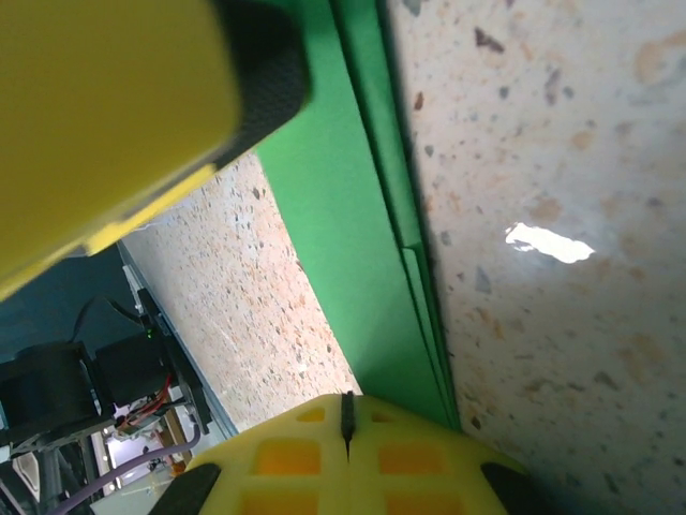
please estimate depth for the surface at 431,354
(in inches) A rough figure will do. 3 in
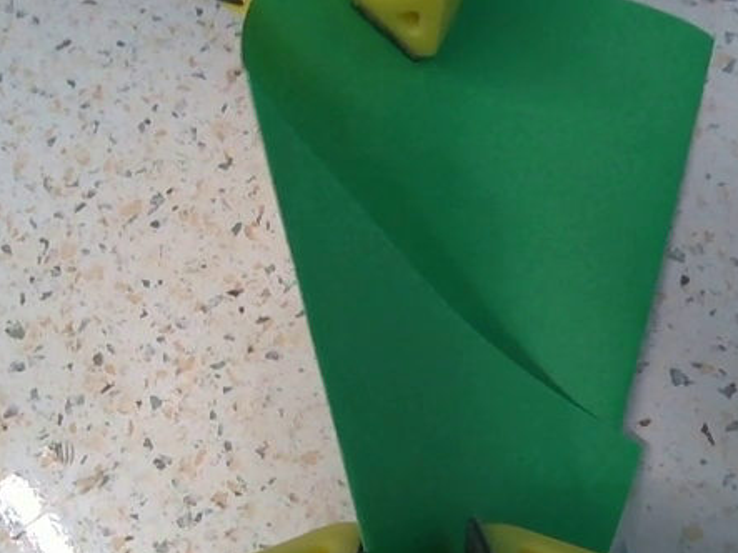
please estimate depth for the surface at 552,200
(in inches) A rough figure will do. 5 in
